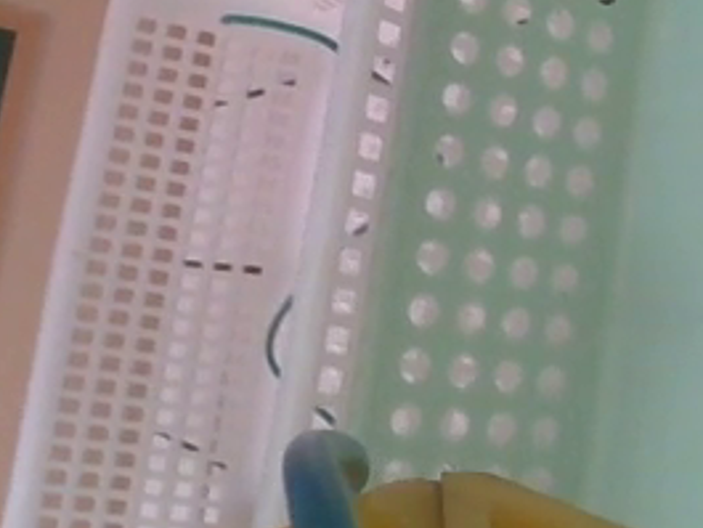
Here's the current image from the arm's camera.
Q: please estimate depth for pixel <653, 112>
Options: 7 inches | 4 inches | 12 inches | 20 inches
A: 12 inches
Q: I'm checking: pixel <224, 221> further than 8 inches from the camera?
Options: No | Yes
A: Yes
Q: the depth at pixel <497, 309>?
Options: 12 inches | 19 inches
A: 12 inches
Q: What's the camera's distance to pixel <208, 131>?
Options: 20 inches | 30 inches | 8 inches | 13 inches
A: 20 inches
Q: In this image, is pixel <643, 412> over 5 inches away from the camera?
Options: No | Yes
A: Yes
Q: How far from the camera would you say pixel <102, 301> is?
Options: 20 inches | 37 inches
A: 20 inches
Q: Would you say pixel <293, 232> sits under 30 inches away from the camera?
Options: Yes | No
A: Yes
